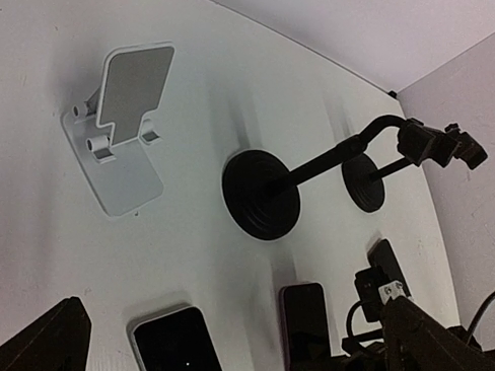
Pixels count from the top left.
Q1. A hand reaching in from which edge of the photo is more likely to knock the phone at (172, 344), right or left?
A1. left

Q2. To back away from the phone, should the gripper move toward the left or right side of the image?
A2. right

